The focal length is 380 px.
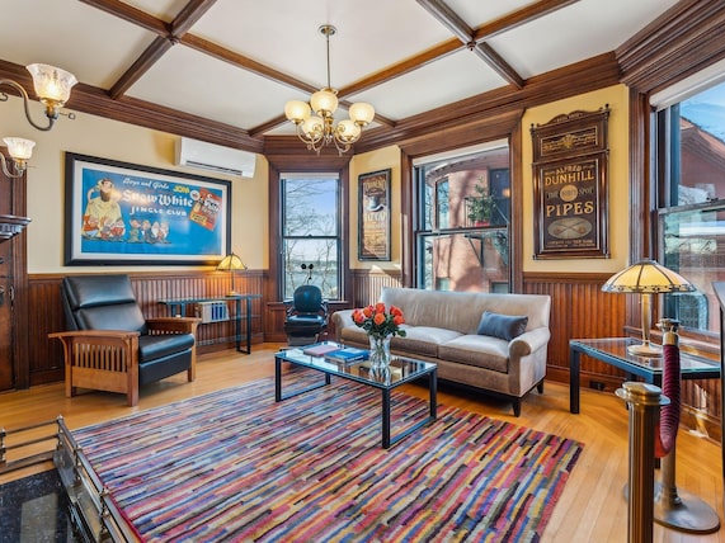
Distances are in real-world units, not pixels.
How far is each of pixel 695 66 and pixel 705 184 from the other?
32.9 inches

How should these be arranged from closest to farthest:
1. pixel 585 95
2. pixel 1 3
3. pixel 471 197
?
pixel 1 3 → pixel 585 95 → pixel 471 197

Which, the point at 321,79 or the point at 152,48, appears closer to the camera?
the point at 152,48

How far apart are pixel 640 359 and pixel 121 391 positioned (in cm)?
385

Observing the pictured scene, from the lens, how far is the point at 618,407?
306 cm

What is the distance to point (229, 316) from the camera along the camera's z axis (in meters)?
5.01

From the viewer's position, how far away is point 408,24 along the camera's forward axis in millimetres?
2841

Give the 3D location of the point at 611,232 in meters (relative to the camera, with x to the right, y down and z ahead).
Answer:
(2.21, -0.34, 3.39)

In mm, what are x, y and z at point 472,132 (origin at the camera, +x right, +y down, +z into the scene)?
(1248, -1569, 4321)

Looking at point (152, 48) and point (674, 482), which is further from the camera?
point (152, 48)

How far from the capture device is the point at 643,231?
315 cm

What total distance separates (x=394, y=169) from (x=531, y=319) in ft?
8.81

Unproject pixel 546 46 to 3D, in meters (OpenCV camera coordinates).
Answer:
(1.50, -1.84, 3.12)

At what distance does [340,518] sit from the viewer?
1.78m

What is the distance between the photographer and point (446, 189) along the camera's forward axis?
4.80m

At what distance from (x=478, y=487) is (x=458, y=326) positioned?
203 cm

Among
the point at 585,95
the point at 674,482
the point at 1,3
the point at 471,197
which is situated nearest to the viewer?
the point at 674,482

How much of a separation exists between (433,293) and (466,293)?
0.39 metres

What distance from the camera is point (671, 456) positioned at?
184 centimetres

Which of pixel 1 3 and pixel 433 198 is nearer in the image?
pixel 1 3

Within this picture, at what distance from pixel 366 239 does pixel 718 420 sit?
3.97m

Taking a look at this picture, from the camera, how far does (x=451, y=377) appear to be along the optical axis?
3.26 m

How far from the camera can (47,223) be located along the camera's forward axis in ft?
12.4
